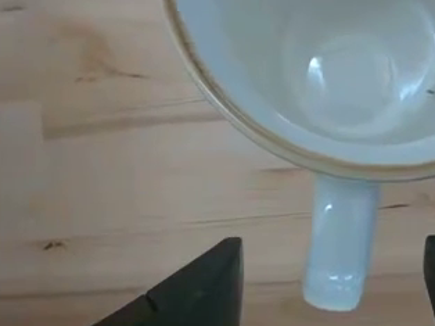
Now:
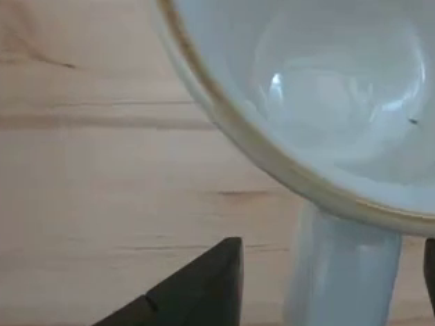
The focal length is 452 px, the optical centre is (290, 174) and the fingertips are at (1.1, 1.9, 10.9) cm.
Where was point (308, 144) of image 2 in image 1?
[344, 119]
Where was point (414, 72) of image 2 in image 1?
[429, 43]
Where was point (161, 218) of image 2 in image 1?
[219, 196]
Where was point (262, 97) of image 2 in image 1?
[292, 85]
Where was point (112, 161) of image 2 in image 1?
[178, 152]
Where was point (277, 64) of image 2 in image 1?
[311, 51]
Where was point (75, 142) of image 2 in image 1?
[148, 139]
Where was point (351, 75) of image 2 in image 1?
[376, 52]
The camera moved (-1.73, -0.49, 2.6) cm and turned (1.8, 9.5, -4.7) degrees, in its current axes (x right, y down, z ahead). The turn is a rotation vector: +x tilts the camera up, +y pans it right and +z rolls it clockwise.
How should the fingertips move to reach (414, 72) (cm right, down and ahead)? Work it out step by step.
In image 1: (429, 43)
Lens distortion: small
Corrected for the turn = (429, 43) rotated by (-1.8, -9.5, 4.7) degrees = (359, 71)
Disparity in x = 359 - 414 = -55 px
Pixels from centre = 359 - 290 = 69 px
Depth = (focal length * move right - pixels from centre * move ahead) / disparity = (452 * (-1.73) - 69 * 2.6) / (-55) = (-781.96 - 179.4) / (-55) = -961.36 / (-55) = 17.5 cm
Right of the camera = (x - centre x) * depth / focal length = (414 - 290) * 17.5 / 452 = 4.8 cm
Down from the camera = (y - centre y) * depth / focal length = (72 - 174) * 17.5 / 452 = -3.9 cm
From the fingertips = (right, down, depth) - fingertips = (4.8, -3.9, 17.5) - (1.1, 1.9, 10.9) = (3.7, -5.8, 6.6) cm
Would the fingertips close on that exact spot? no
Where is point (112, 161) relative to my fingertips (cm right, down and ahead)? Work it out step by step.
In image 1: (178, 152)
Lens distortion: small
Corrected for the turn = (178, 152) rotated by (-1.8, -9.5, 4.7) degrees = (96, 153)
Disparity in x = 96 - 112 = -16 px
Pixels from centre = 96 - 290 = -194 px
Depth = (focal length * move right - pixels from centre * move ahead) / disparity = (452 * (-1.73) - (-194) * 2.6) / (-16) = (-781.96 - (-504.4)) / (-16) = -277.56 / (-16) = 17.3 cm
Right of the camera = (x - centre x) * depth / focal length = (112 - 290) * 17.3 / 452 = -6.8 cm
Down from the camera = (y - centre y) * depth / focal length = (161 - 174) * 17.3 / 452 = -0.5 cm
From the fingertips = (right, down, depth) - fingertips = (-6.8, -0.5, 17.3) - (1.1, 1.9, 10.9) = (-7.9, -2.4, 6.4) cm
Would the fingertips close on that exact spot? no
